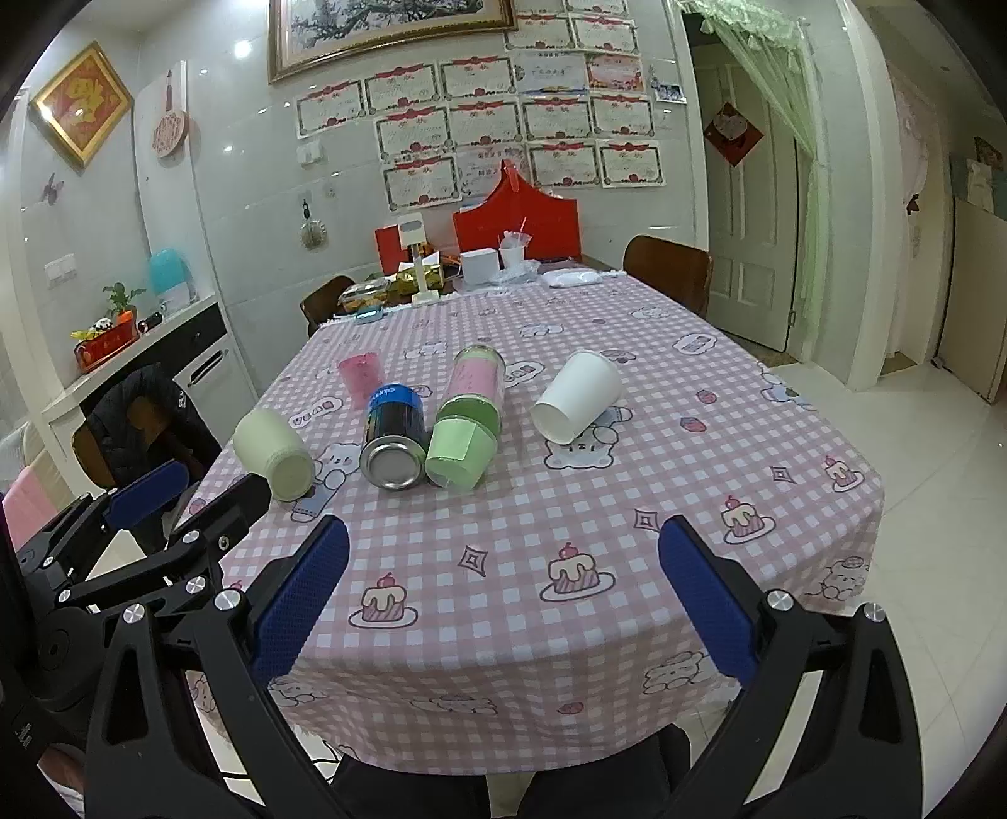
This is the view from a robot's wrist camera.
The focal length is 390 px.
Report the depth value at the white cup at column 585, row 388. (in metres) Roughly 0.388 metres.
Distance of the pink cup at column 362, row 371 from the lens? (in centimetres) The depth is 49.4 centimetres.
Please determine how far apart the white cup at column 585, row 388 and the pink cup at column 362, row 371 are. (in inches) Best guess: 11.5 inches.
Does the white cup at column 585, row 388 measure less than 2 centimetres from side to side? Nope.
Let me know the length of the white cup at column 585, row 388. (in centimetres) Roughly 10.7 centimetres.
